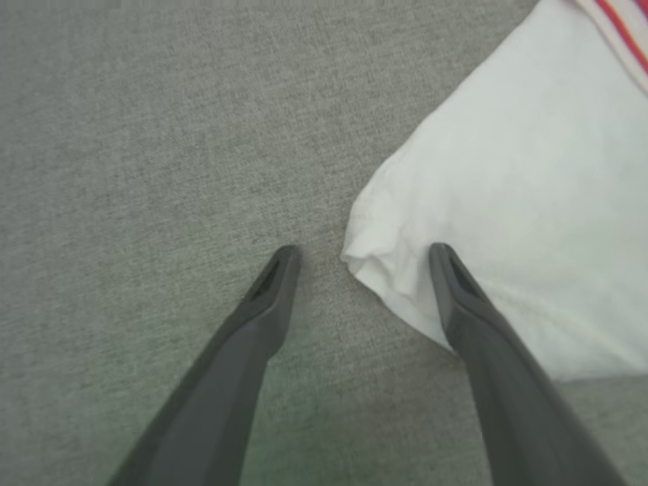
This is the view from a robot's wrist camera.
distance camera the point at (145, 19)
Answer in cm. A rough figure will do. ~12 centimeters
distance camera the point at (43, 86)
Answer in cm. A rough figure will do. ~12 centimeters
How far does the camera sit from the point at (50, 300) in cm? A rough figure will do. ~10 centimeters
